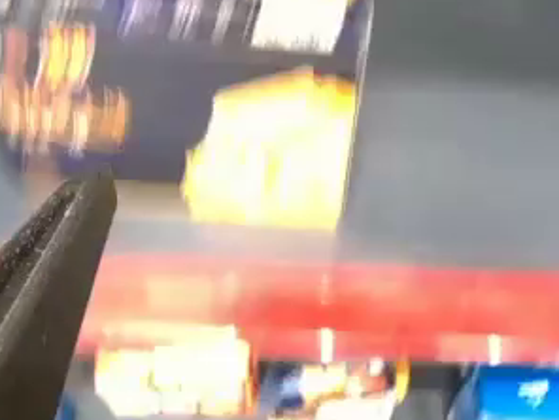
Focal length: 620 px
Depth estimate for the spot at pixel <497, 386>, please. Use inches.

19.5

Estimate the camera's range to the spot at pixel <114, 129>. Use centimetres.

24.4

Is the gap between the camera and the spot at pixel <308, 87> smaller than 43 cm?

Yes.

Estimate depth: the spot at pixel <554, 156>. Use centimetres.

30.2

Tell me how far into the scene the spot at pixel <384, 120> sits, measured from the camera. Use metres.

0.314

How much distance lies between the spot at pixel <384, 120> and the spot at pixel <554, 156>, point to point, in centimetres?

8.6

